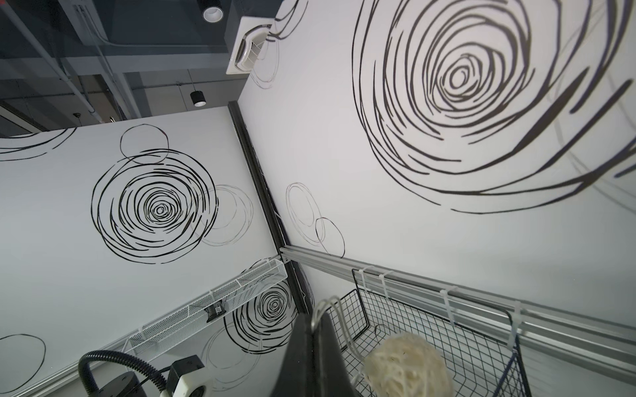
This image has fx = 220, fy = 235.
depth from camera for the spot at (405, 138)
31.4 centimetres

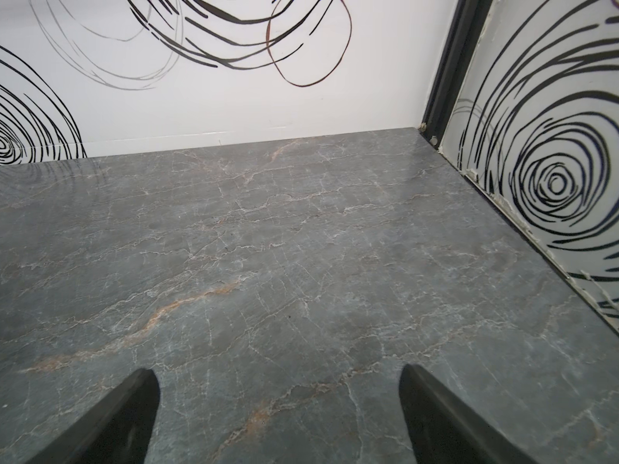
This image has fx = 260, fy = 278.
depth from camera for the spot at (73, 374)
17.0 centimetres

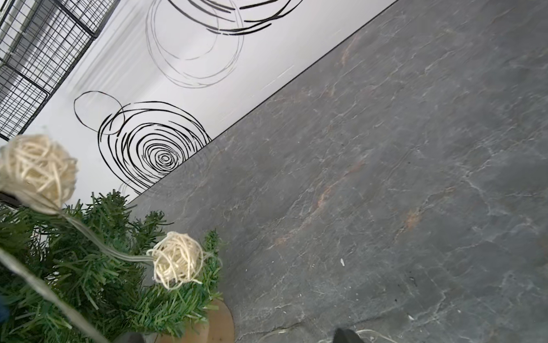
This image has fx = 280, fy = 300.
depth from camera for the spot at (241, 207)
47.7 centimetres

